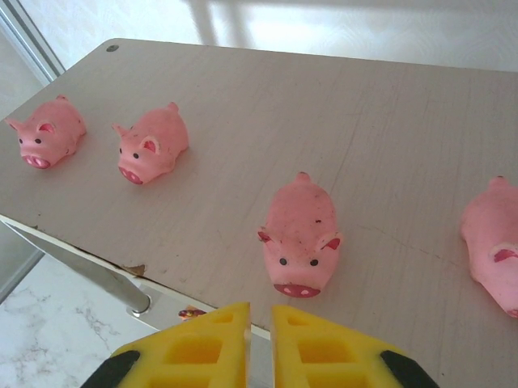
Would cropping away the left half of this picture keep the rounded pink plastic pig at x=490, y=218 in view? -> yes
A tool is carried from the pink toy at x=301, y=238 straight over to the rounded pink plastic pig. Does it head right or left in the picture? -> right
